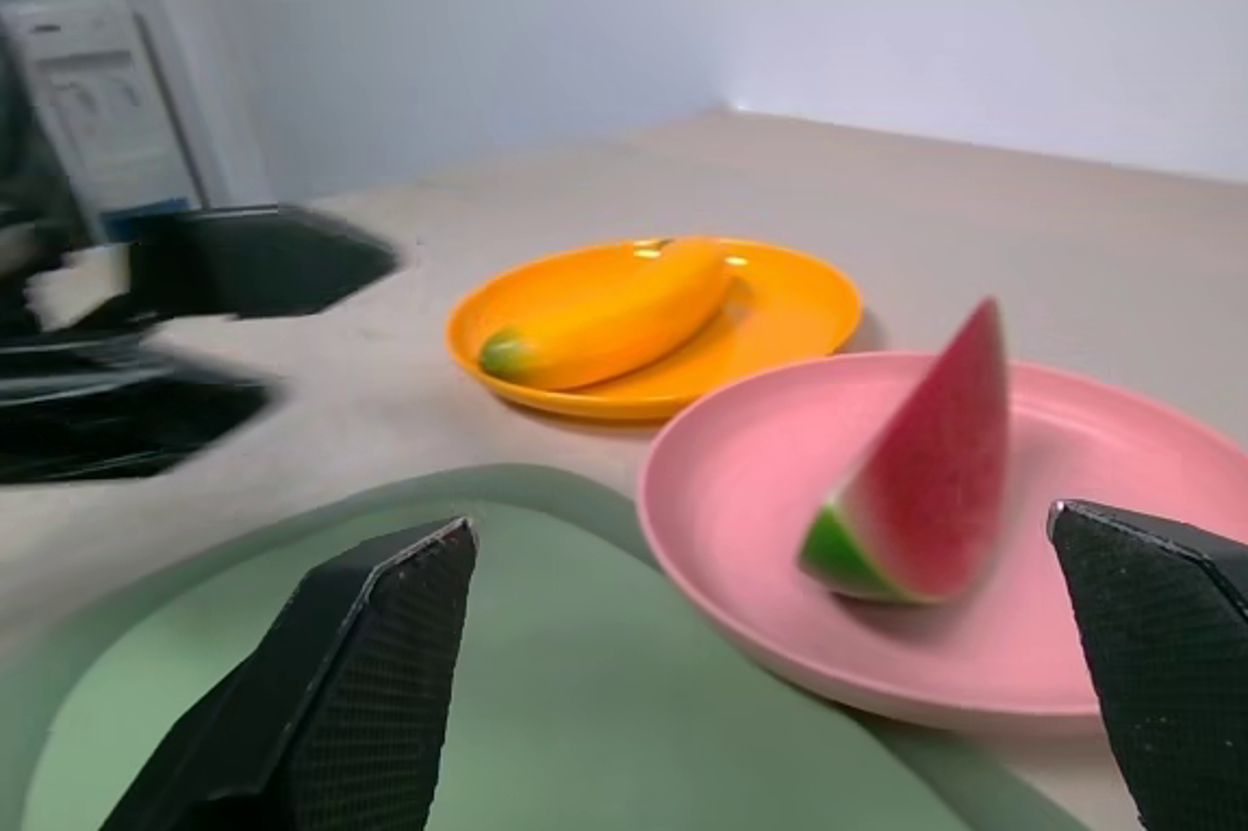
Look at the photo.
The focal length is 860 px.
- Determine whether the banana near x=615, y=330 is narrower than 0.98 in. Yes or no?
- No.
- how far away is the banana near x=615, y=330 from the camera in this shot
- Around 15 in.
